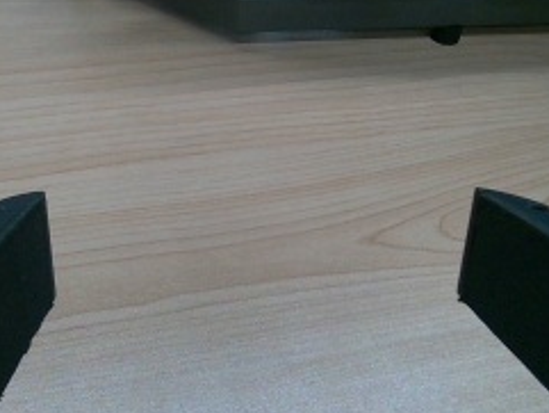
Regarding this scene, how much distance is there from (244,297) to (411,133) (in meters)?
0.116

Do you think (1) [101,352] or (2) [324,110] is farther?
(2) [324,110]

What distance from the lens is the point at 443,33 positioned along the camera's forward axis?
0.936 ft

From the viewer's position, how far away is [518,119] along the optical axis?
9.73 inches

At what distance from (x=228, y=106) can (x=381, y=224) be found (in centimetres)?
8.7

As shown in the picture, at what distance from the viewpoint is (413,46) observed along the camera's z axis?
0.921 feet

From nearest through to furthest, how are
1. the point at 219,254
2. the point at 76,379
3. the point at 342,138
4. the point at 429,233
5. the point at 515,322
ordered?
the point at 515,322 < the point at 76,379 < the point at 219,254 < the point at 429,233 < the point at 342,138

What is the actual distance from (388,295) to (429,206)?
4.8cm

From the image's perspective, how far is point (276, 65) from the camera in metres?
0.252

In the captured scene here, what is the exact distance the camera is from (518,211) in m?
0.091

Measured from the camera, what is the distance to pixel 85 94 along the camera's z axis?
216mm

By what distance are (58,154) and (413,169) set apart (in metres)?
0.146

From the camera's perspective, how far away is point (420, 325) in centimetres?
16.6

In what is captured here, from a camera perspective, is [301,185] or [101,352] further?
[301,185]

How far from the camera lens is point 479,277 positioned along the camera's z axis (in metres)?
0.100

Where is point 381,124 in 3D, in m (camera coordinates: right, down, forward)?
(0.047, -0.037, 0.231)

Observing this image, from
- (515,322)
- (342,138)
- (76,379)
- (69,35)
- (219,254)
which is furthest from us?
(69,35)

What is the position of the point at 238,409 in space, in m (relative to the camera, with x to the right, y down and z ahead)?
(-0.011, 0.056, 0.139)

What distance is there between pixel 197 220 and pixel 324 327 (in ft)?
0.189

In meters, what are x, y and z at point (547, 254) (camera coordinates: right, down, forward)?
(0.042, 0.007, 0.084)

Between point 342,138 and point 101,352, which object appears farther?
point 342,138

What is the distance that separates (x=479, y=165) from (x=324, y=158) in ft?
0.216

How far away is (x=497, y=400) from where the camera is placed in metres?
0.154
